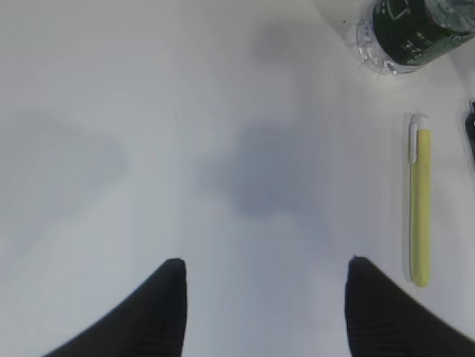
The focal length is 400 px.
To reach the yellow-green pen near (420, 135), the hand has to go right.
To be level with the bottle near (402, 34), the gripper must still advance 17.8 centimetres.
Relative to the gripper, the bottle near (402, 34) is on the right.
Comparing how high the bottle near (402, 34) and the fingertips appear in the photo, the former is higher.
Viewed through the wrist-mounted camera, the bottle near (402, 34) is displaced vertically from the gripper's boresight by 6.8 centimetres up.
